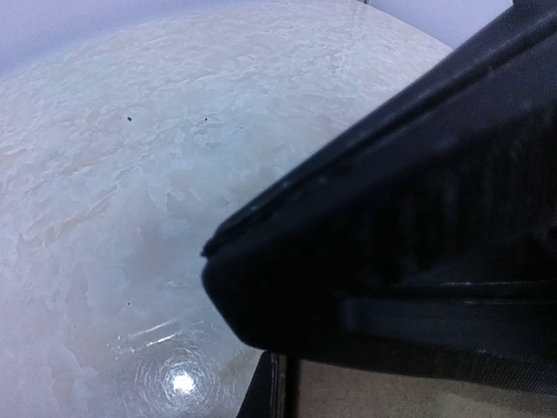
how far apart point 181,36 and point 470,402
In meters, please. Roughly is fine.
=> ~0.45m.
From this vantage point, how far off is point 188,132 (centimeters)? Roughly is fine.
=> ~22cm.
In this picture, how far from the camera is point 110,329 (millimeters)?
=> ~130mm.
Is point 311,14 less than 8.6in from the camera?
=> No.
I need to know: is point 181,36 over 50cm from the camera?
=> No.
